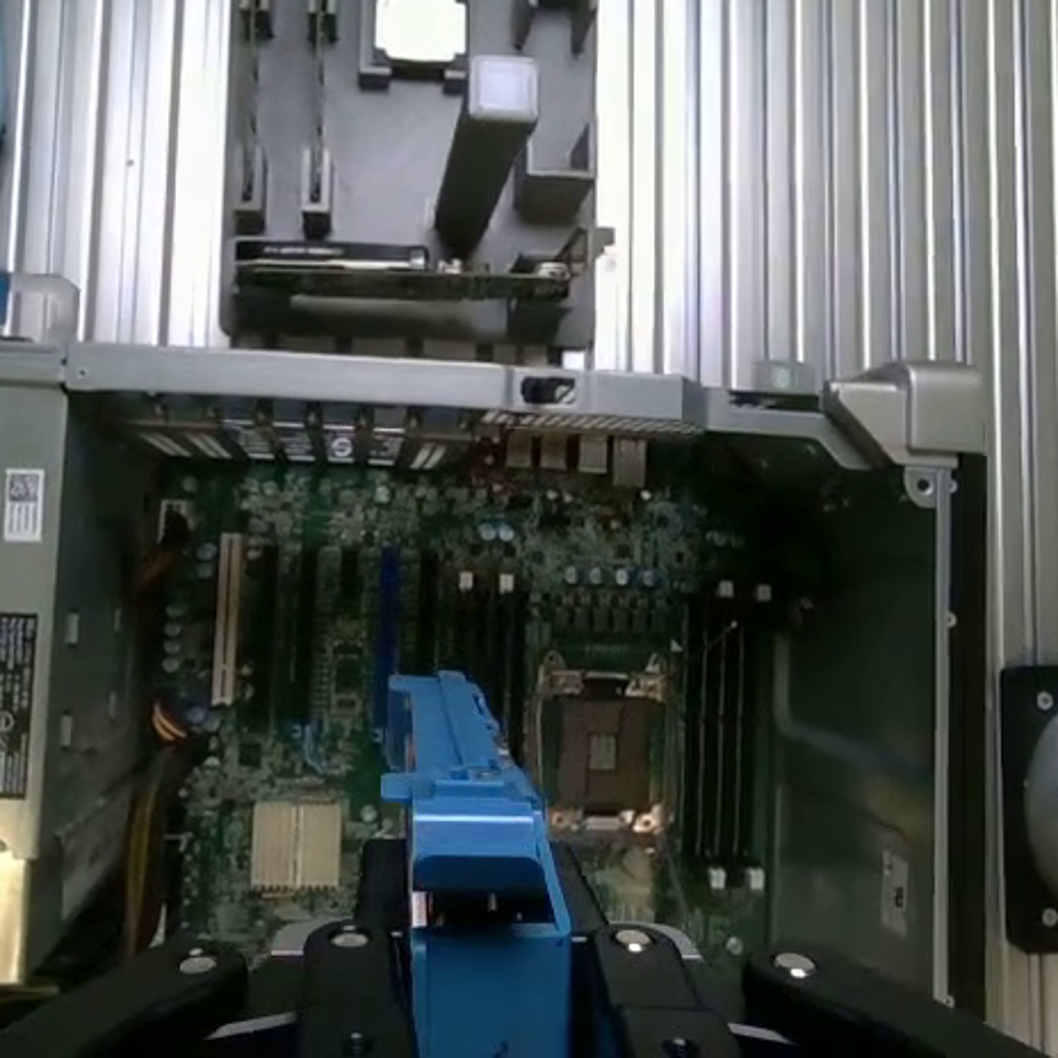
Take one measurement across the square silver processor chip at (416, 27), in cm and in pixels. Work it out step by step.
True size ≈ 5.0 cm
Edges: (375, 27), (466, 27)
Size in the image = 466 - 375 = 91 px
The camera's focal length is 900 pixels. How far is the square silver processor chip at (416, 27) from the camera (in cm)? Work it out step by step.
Depth = focal length × true size / size in the image = 900 × 5.0 / 91 = 49.5 cm
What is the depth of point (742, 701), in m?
0.47
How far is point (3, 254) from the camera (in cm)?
48.1
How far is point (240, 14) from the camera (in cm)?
48.8
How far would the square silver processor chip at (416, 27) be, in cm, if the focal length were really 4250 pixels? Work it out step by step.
Depth = focal length × true size / size in the image = 4250 × 5.0 / 91 = 233.5 cm
